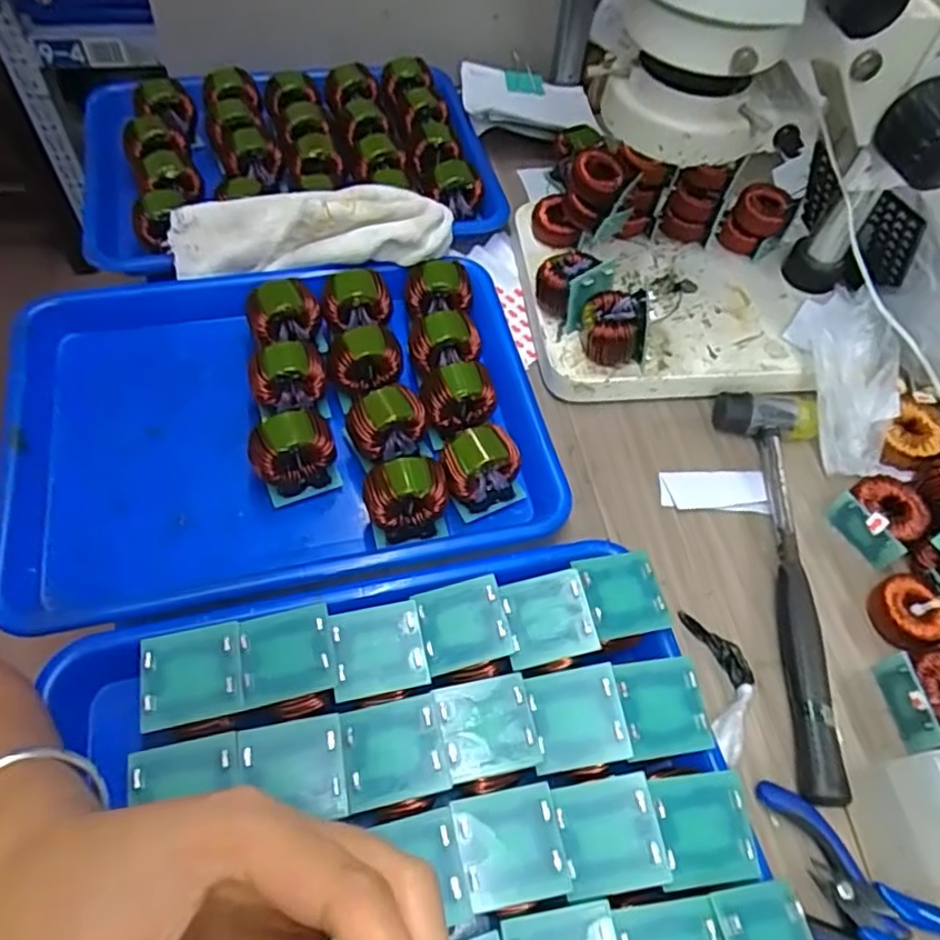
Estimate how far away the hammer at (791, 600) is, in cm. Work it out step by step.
Edges: (760, 394), (801, 797)
True span across the view ~ 24.8 cm
Apparent span = sqrt((801 - 760)**2 + (797 - 394)**2) = 405 px
Focal length ~ 690 px
Depth = focal length * true span / apparent span = 690 * 24.8 / 405 = 42.3 cm
